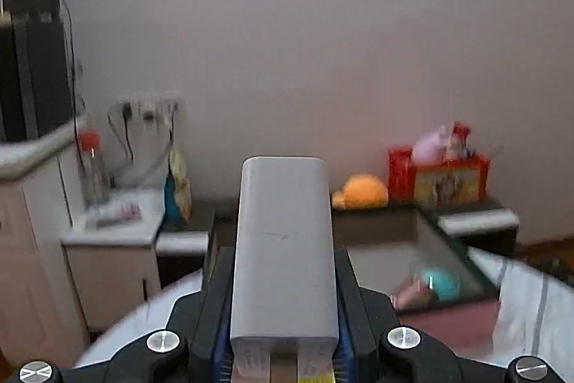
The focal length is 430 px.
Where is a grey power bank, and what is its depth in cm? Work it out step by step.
Position in the image: (283, 247)
Edges: (234, 268), (333, 268)
Apparent size = 333 - 234 = 99 px
True size ~ 2.2 cm
Depth = focal length * true size / apparent size = 430 * 2.2 / 99 = 9.6 cm
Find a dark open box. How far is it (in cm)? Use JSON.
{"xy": [433, 261], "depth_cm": 48.2}
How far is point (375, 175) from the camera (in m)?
1.56
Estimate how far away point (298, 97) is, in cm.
147.2
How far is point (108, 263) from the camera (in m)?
1.17
